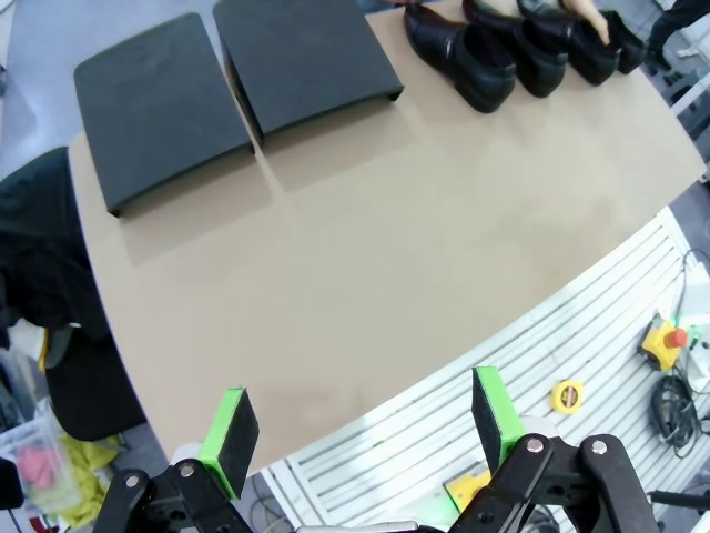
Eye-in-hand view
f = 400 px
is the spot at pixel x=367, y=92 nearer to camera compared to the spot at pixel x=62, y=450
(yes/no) Yes.
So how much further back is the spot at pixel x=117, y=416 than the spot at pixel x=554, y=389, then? Approx. 25.8 cm.
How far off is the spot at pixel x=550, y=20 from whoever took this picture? Approx. 65.2 cm.
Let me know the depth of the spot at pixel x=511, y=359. Approx. 65.8 cm.
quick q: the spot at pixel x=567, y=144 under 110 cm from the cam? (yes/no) Yes.
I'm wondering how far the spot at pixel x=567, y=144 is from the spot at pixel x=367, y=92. Approx. 37.0 cm.
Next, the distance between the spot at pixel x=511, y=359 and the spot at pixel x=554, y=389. Approx. 10.4 cm.
